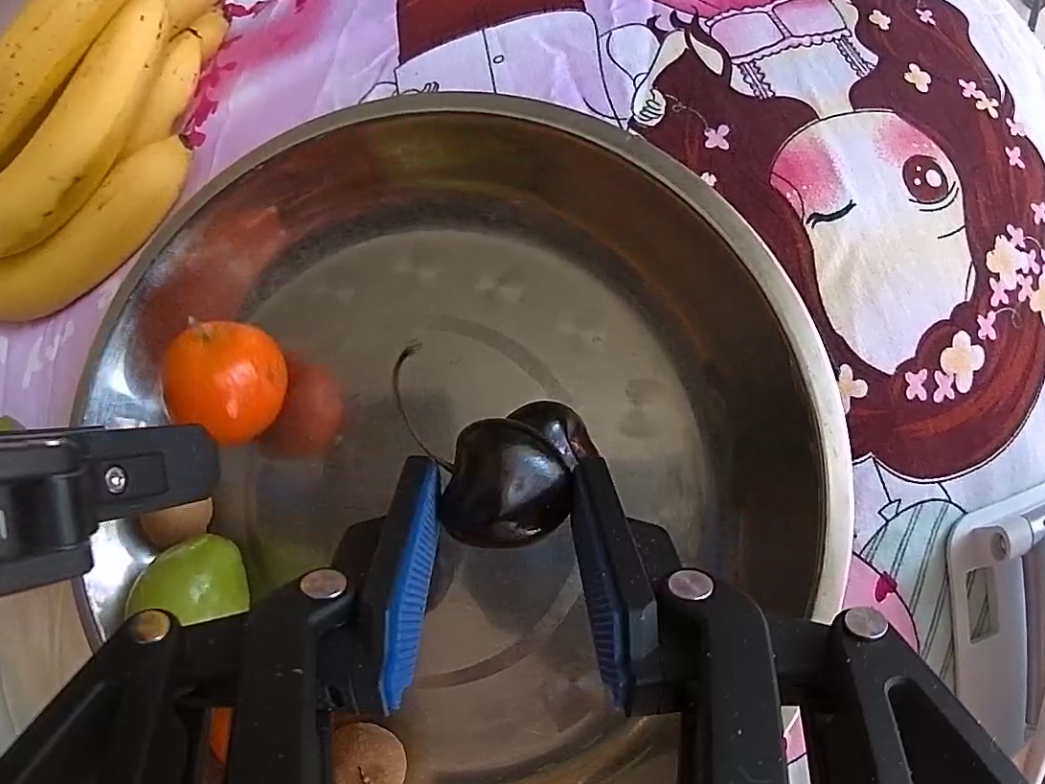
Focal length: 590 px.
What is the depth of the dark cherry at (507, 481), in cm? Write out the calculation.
Physical size ≈ 2.7 cm
Opposite edges: (501, 548), (514, 420)
Apparent size = √((514 − 501)² + (548 − 420)²) = 129 px
Depth = focal length × physical size / apparent size = 590 × 2.7 / 129 = 12.3 cm
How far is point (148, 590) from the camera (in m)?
0.142
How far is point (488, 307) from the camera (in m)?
0.182
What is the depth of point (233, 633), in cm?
7.2
